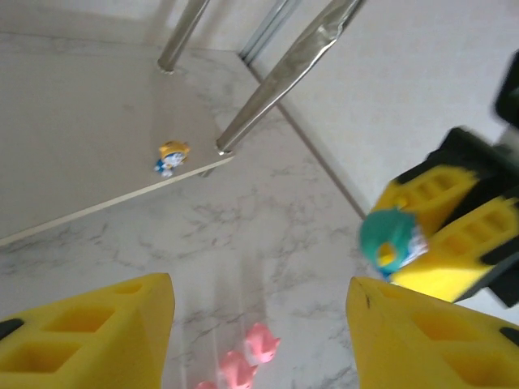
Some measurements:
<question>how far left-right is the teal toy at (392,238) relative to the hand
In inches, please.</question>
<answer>2.1 in right</answer>
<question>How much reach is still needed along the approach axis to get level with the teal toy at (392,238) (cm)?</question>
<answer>about 3.8 cm</answer>
